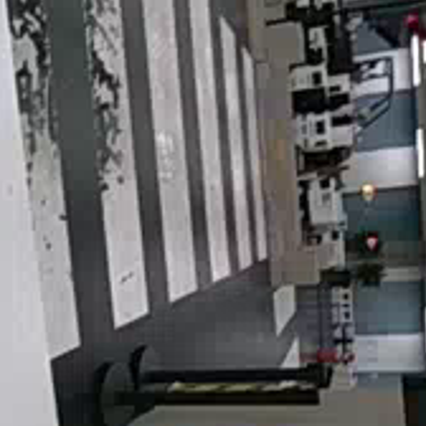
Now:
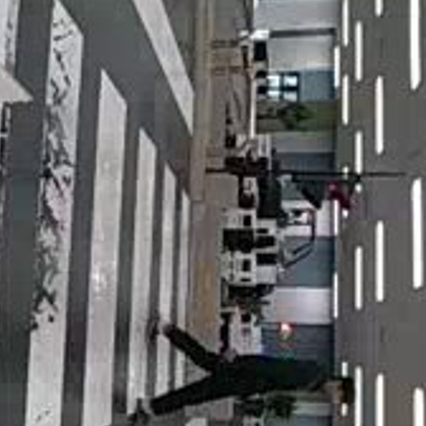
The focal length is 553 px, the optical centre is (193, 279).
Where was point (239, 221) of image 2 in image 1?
[308, 81]
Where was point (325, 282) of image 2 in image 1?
[408, 140]
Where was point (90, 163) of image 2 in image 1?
[137, 11]
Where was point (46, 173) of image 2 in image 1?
[91, 21]
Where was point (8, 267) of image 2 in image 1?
[67, 123]
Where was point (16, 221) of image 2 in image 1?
[63, 71]
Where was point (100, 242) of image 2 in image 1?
[160, 100]
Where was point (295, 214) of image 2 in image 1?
[369, 65]
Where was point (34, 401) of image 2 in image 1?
[116, 264]
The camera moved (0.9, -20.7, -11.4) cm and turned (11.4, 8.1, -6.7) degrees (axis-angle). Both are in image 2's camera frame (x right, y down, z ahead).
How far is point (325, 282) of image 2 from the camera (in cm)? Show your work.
Match in image 1: (408, 140)
Lens distortion: small
Corrected for the turn = (408, 140) rotated by (-11.4, -8.1, 6.7) degrees = (325, 276)
Shift in y = 276 − 282 = -6 px, too small to triangulate
Depth ≈ 1489.9 cm
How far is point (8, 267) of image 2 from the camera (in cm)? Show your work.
Match in image 1: (67, 123)
Lens distortion: small
Corrected for the turn = (67, 123) rotated by (-11.4, -8.1, 6.7) degrees = (1, 215)
Shift in y = 215 − 267 = -52 px
Pixels from centre = 215 − 279 = -64 px
Depth = (focal length × move down − pixels from centre × move ahead) ÷ shift = (553 × (-20.7) − (-64) × (-11.4)) ÷ (-52) = (-11447.1 − 729.6) ÷ (-52) = -12176.7 ÷ (-52) = 234.2 cm
